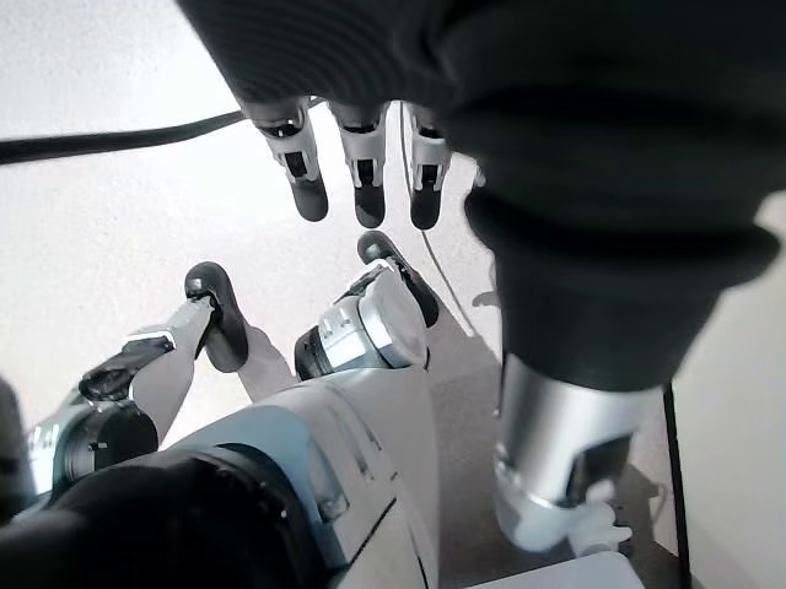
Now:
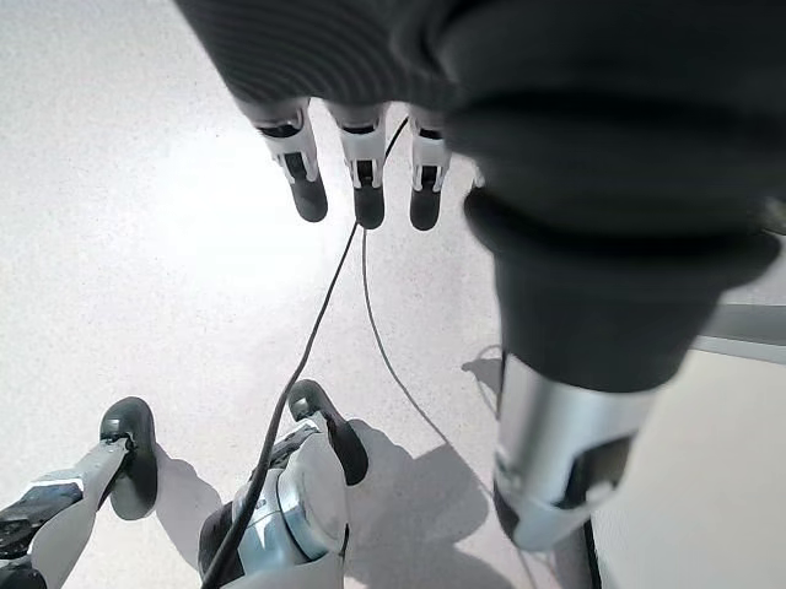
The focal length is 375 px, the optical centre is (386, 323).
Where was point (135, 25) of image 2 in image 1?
out of view
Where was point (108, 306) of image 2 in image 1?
[163, 169]
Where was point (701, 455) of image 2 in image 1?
out of view
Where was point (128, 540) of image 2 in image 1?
[230, 390]
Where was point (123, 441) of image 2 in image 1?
[207, 299]
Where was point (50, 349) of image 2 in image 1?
[118, 221]
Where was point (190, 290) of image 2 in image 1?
[241, 142]
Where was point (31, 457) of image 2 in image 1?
[126, 328]
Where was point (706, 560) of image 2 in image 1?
out of view
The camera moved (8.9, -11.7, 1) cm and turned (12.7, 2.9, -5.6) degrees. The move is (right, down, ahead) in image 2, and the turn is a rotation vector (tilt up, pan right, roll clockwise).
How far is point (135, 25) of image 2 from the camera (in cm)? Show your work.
Match in image 1: out of view, so can't triangulate
Estimated depth ~ 65.7 cm
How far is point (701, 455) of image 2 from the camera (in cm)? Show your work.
Match in image 1: out of view, so can't triangulate
Estimated depth ~ 44.4 cm
